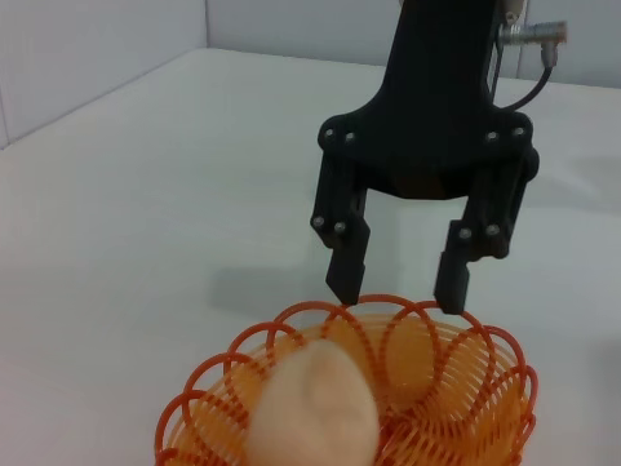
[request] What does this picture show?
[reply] A black robot gripper is above a white surface, near an orange and yellow woven basket holding a pale, rounded item that looks like a bun.
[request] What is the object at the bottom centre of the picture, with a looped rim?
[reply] an orange and yellow basket
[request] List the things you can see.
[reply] gripper, woven basket, pale bun-like item, white table
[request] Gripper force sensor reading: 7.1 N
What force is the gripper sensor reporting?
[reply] The gripper force sensor reports 7.1 N.
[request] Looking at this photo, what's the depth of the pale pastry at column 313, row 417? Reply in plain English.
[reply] 31.1 cm or so.
